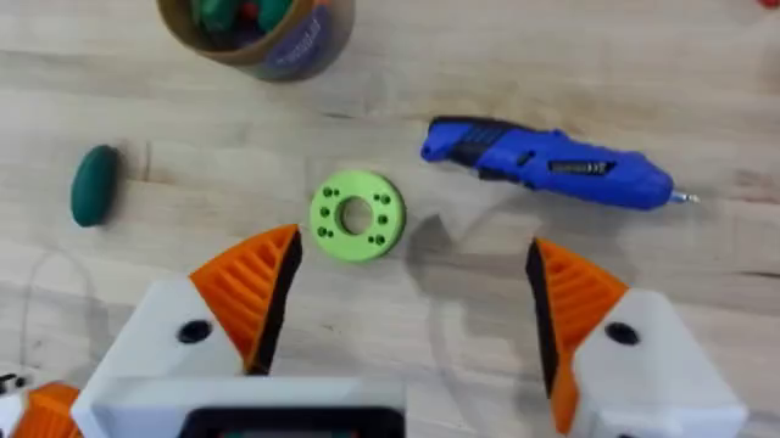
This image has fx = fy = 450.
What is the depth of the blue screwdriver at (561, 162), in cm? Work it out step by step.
Actual size ≈ 19.8 cm
Edges: (428, 135), (673, 186)
Apparent size = √((673 − 428)² + (186 − 135)²) = 250 px
Depth = focal length × actual size ÷ apparent size = 450 × 19.8 ÷ 250 = 35.6 cm
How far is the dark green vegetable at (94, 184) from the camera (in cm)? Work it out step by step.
Actual size ≈ 8.7 cm
Edges: (88, 226), (100, 146)
Apparent size = √((100 − 88)² + (226 − 146)²) = 81 px
Depth = focal length × actual size ÷ apparent size = 450 × 8.7 ÷ 81 = 48.3 cm
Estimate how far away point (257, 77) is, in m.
0.431
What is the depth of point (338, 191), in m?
0.429
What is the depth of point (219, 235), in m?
0.472
